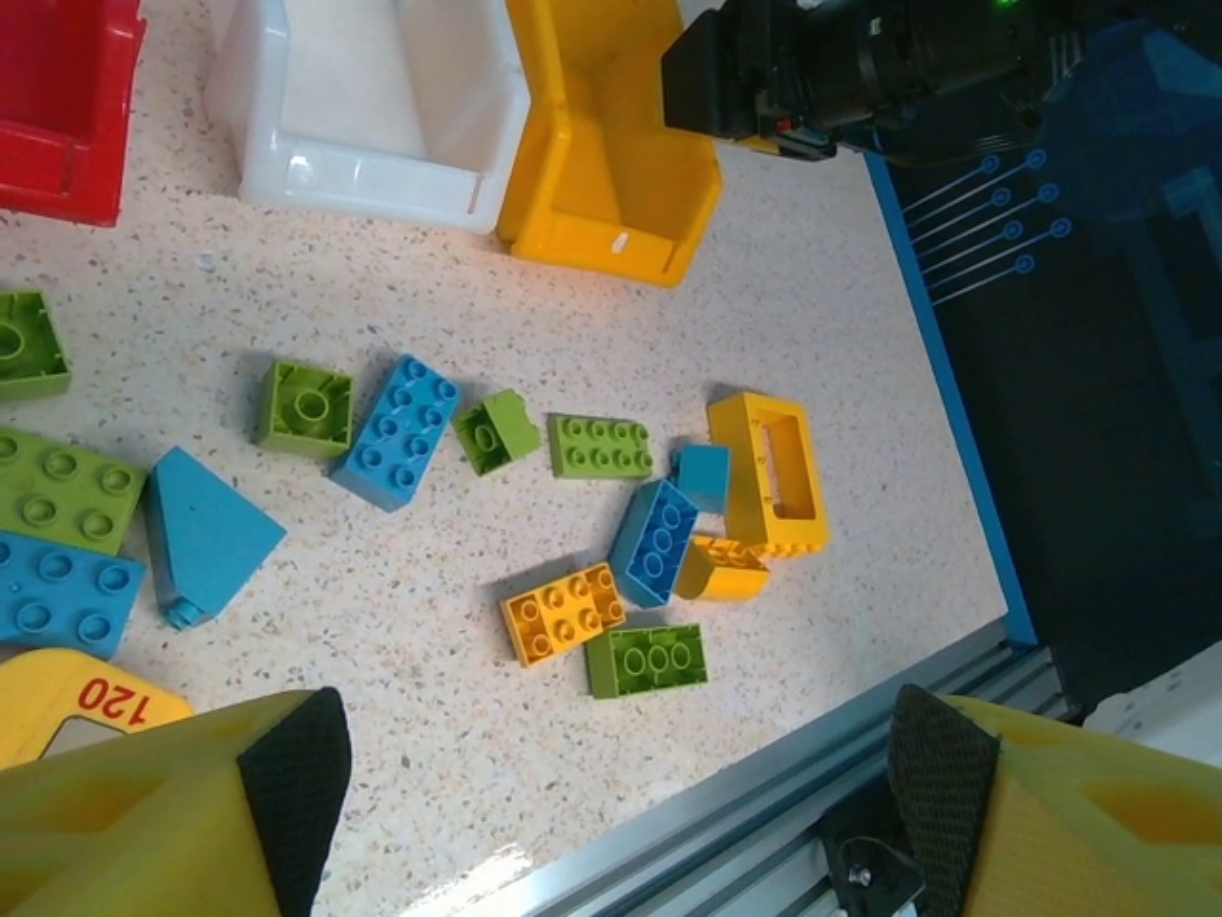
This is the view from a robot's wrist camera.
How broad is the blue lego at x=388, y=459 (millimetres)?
31 mm
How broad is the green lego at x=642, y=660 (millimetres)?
30 mm
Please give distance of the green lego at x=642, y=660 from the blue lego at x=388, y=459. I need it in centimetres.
15.8 cm
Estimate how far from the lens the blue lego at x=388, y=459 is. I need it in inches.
12.4 in
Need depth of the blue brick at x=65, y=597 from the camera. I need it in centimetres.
23.2 cm
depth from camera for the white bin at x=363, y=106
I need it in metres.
0.380 m
